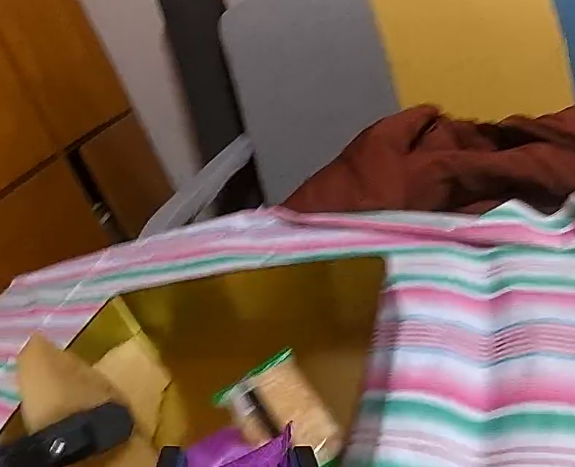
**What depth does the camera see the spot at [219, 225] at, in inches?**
~23.1 in

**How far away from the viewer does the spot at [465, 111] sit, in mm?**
~852 mm

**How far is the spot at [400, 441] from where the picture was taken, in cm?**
~22.7 cm

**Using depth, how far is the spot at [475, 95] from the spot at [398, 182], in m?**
~0.441 m

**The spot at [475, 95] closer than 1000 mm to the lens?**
Yes

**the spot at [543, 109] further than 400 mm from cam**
Yes

